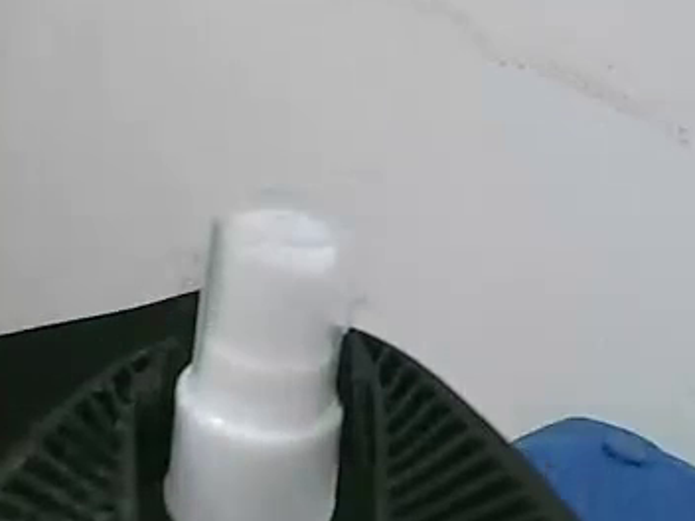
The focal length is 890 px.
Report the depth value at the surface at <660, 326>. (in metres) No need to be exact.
~0.44 metres.

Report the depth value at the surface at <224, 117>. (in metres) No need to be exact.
~0.66 metres.

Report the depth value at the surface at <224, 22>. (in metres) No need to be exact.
~0.65 metres.

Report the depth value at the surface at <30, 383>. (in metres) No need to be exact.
~0.48 metres.

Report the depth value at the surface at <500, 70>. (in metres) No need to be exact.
~0.49 metres.

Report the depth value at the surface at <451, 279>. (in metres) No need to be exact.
~0.53 metres.

